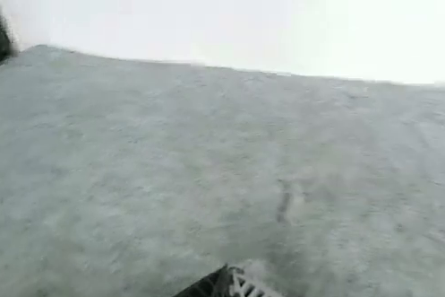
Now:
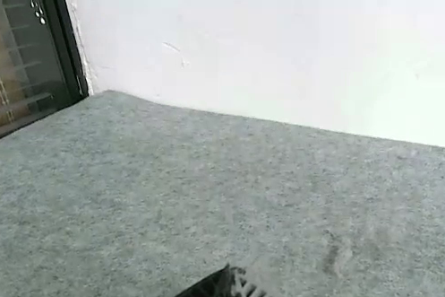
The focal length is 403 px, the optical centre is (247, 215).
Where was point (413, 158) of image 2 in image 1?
[364, 96]
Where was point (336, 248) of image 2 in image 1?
[289, 195]
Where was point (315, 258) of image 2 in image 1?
[270, 208]
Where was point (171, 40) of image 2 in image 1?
out of view
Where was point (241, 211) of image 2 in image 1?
[196, 166]
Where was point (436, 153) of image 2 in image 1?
[388, 89]
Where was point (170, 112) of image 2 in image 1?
[112, 64]
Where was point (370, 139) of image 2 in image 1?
[323, 80]
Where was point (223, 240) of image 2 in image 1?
[179, 197]
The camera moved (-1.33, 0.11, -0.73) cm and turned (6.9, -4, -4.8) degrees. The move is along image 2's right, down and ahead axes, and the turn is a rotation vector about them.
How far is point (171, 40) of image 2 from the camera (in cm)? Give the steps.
Match in image 1: out of view, so can't triangulate
Estimated depth ≈ 48.2 cm
